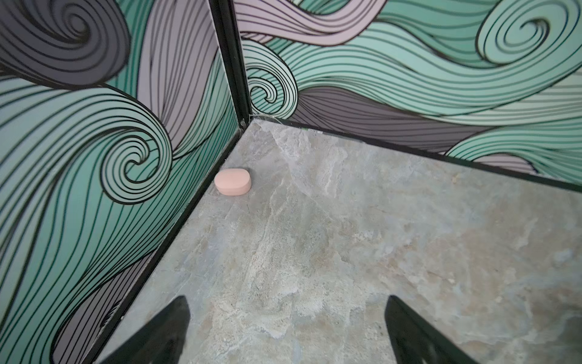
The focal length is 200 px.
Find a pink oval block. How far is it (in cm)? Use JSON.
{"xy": [231, 180], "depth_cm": 33.8}
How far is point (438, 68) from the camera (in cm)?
33.3
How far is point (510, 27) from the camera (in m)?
0.277
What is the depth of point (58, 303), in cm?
22.6
